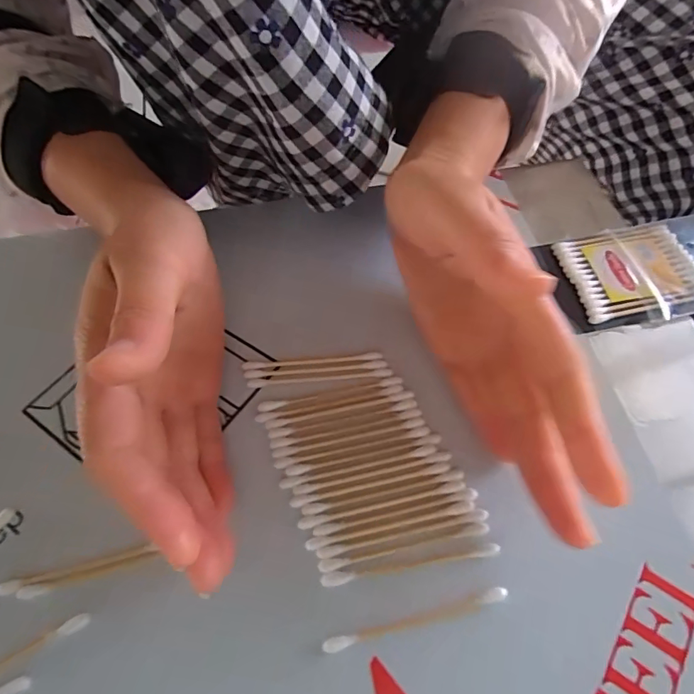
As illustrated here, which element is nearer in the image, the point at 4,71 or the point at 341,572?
the point at 341,572

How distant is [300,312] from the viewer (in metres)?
0.292

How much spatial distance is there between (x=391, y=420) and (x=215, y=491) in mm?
84

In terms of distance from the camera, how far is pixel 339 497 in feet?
0.638

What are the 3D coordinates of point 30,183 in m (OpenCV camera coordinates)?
(-0.155, -0.080, 0.220)

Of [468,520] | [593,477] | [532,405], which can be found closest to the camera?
[593,477]

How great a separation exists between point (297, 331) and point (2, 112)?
0.183 m

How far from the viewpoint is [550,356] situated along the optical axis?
15.7 cm

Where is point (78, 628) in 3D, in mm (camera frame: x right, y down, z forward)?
(-103, 108, 171)

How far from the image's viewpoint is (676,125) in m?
0.297

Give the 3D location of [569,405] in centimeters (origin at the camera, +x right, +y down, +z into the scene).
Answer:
(7.6, 2.0, 15.3)

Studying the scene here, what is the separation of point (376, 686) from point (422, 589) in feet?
0.119

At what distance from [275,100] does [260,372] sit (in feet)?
0.402

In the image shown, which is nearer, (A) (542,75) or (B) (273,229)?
(A) (542,75)

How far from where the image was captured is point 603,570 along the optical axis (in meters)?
0.178

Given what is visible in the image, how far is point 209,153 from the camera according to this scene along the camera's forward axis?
260mm

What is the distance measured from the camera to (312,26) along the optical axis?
0.555 feet

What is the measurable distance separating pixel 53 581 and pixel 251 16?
22.6 cm

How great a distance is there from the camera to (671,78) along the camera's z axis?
29.1cm

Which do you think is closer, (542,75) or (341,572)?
(341,572)

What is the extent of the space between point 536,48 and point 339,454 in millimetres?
217

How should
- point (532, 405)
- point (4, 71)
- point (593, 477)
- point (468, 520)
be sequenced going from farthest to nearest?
1. point (4, 71)
2. point (468, 520)
3. point (532, 405)
4. point (593, 477)

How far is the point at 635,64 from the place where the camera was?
304 millimetres
